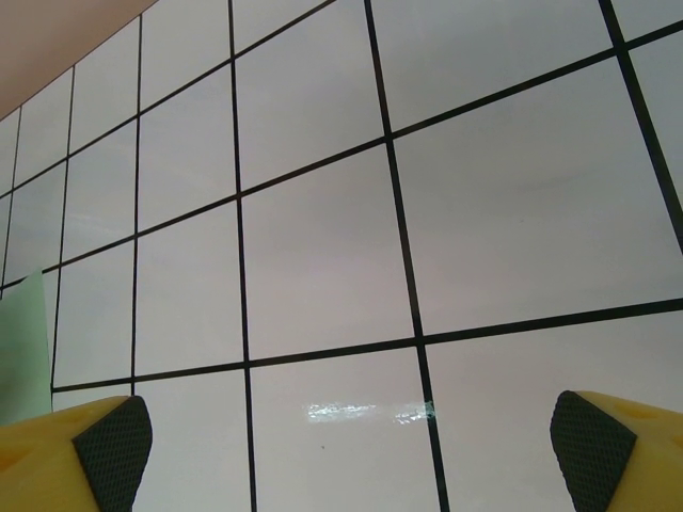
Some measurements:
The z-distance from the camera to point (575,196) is 16.3 cm.
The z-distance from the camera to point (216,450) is 23.1 cm.
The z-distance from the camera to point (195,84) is 29.8 cm.
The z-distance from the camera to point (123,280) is 30.1 cm.
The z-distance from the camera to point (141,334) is 28.0 cm.
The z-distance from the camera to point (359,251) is 20.7 cm.
